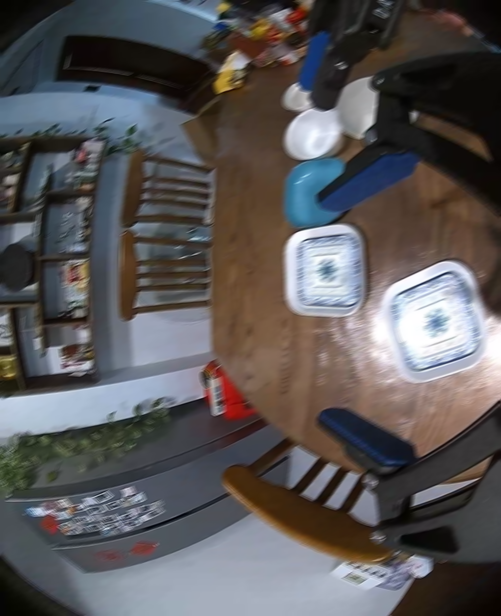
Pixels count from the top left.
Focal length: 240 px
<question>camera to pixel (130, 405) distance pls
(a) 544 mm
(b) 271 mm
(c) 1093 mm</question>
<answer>c</answer>
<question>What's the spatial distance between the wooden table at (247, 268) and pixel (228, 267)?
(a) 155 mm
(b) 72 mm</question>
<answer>b</answer>
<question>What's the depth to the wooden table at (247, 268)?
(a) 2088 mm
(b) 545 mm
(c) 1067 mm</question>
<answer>b</answer>
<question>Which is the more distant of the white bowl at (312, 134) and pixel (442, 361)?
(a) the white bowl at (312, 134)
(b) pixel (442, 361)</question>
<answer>a</answer>
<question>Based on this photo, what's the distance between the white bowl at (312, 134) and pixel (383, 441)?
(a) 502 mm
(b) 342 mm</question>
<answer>a</answer>
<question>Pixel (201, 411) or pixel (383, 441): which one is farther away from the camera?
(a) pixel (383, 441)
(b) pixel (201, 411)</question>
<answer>b</answer>
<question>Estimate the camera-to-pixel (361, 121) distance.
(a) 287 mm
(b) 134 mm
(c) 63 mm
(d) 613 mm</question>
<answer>a</answer>
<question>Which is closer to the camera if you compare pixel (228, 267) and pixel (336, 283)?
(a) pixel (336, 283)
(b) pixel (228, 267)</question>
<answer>a</answer>
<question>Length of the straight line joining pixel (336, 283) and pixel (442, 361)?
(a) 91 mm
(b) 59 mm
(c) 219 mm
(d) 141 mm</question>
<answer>c</answer>
